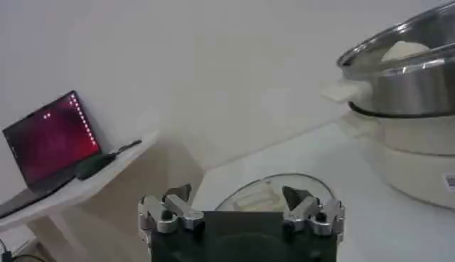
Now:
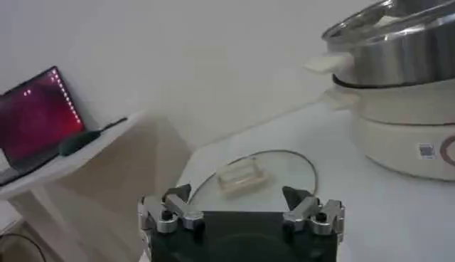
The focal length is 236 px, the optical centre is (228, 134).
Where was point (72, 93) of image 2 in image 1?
[88, 116]
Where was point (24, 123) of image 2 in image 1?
[43, 145]
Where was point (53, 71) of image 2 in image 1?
[72, 95]
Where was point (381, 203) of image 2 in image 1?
[407, 235]
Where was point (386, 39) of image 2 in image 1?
[404, 71]
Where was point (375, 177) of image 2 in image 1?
[398, 206]
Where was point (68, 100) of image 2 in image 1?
[85, 122]
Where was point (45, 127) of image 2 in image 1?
[62, 148]
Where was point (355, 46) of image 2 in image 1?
[372, 75]
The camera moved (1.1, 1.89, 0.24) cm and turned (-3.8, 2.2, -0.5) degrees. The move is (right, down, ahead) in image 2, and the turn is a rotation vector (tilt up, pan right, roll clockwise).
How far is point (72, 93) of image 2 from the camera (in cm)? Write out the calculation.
In image 1: (88, 116)
Lens distortion: small
With the camera's turn undone = (88, 116) rotated by (3.8, -2.2, 0.5) degrees = (75, 98)
Parallax in y = 98 - 93 = 5 px, too small to triangulate
Depth by eye ≈ 85.1 cm
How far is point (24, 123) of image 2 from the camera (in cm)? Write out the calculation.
In image 1: (43, 145)
Lens distortion: small
With the camera's turn undone = (43, 145) rotated by (3.8, -2.2, 0.5) degrees = (28, 128)
Parallax in y = 128 - 123 = 5 px, too small to triangulate
Depth by eye ≈ 89.1 cm
